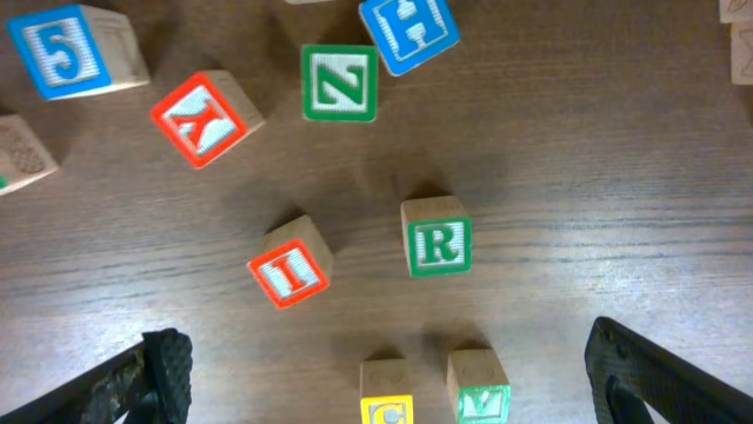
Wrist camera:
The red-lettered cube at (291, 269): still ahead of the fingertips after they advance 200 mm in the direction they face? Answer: No.
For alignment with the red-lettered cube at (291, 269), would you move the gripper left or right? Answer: Left.
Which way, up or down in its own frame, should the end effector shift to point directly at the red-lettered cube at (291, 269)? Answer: Down.
